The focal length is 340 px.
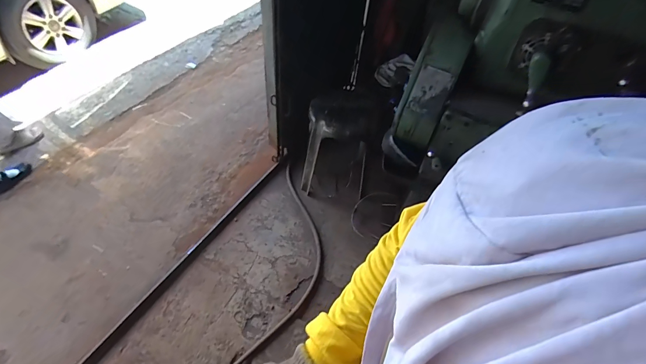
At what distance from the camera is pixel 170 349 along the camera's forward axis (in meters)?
1.245

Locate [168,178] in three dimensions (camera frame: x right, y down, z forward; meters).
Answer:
(-0.810, -0.017, 1.764)

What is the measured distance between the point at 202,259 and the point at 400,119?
3.377 ft

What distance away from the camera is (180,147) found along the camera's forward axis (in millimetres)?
1937

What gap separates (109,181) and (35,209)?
0.350 metres

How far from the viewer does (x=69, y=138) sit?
2.141 metres

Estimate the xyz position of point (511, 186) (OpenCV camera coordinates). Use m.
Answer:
(0.115, 0.003, 0.204)

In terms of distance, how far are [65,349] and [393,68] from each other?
177.2 cm

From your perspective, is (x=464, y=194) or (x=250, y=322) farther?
(x=250, y=322)

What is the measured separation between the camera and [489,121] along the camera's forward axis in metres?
0.959

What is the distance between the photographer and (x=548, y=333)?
0.571ft

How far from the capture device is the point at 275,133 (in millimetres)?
1706

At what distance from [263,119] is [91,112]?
1.220m

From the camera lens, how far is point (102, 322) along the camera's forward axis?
51.23 inches

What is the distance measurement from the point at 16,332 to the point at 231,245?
32.49 inches

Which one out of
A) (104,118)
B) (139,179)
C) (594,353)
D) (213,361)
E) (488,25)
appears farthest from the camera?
(104,118)

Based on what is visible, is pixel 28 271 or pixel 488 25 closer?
pixel 488 25

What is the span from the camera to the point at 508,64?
0.927 m

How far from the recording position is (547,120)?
0.706ft

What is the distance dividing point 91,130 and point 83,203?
0.740 m

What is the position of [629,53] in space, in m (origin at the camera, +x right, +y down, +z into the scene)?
(0.709, -0.296, 0.775)

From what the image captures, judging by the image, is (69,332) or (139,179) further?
(139,179)

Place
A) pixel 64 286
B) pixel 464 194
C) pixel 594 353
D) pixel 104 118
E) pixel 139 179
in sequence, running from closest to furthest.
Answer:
pixel 594 353 < pixel 464 194 < pixel 64 286 < pixel 139 179 < pixel 104 118
